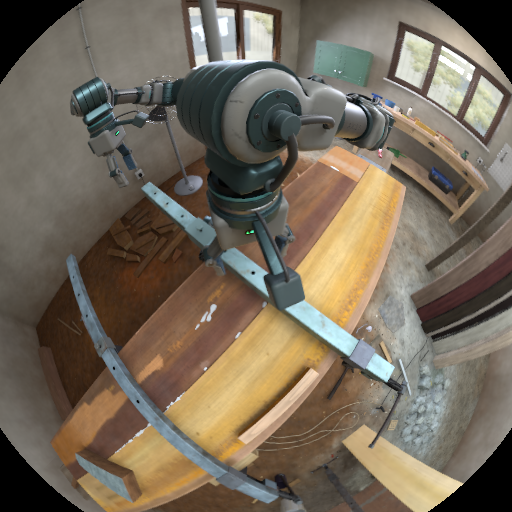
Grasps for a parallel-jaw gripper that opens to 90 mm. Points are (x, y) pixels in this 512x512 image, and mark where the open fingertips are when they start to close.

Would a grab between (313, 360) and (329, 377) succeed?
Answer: No

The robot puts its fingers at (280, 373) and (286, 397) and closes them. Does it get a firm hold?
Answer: No

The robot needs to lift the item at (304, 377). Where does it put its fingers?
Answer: [[266, 399], [284, 417]]

